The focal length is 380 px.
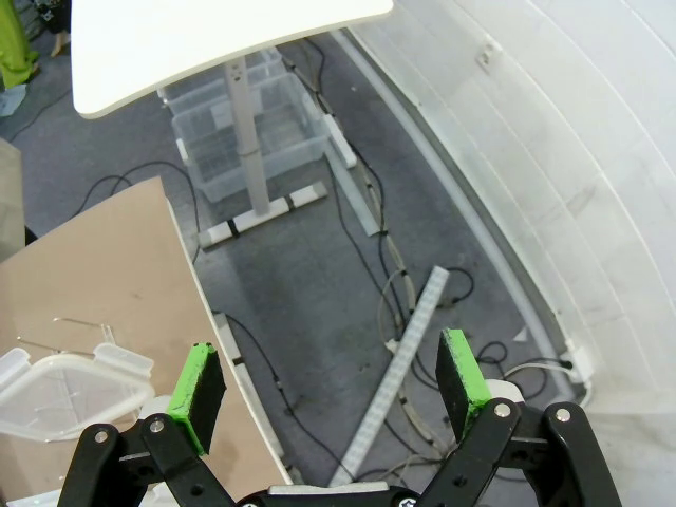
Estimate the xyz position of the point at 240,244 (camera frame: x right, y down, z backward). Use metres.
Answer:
(-0.373, -0.056, -1.370)

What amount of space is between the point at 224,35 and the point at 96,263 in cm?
49.0

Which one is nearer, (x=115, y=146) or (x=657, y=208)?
(x=657, y=208)

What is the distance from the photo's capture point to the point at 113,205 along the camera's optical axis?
0.450 m

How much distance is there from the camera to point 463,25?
1.022 meters

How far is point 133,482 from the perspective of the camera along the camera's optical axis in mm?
84

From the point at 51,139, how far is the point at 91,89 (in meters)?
1.366

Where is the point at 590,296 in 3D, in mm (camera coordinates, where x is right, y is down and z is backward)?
(803, 117, -1056)

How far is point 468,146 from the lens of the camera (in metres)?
1.306

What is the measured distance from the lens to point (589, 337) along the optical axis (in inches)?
43.82

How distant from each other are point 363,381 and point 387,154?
94.4cm

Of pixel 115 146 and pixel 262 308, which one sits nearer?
pixel 262 308

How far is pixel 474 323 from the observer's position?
4.481 ft

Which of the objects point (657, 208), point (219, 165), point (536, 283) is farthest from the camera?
point (219, 165)

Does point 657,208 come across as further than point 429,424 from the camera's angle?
No

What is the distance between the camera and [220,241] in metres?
1.364

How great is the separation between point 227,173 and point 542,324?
1353 mm

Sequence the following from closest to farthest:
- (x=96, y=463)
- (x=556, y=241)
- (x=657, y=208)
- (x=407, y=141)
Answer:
1. (x=96, y=463)
2. (x=657, y=208)
3. (x=556, y=241)
4. (x=407, y=141)

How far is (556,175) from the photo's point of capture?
1.002 meters

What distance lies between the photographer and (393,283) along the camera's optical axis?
1385 millimetres

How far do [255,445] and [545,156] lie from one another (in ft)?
3.524

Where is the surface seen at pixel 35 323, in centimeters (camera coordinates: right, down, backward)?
(-39.0, 8.1, -37.2)

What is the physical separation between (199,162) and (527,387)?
5.098ft
